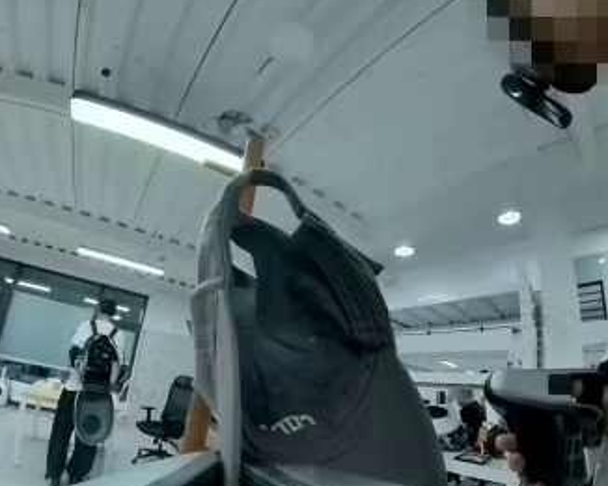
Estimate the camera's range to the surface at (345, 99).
1.8 m
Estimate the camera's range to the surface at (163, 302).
4.7 m
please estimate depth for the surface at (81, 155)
2.0 m
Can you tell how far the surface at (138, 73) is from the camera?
1.5 m
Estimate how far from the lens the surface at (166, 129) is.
1.5 m
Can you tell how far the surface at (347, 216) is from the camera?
2.8 m
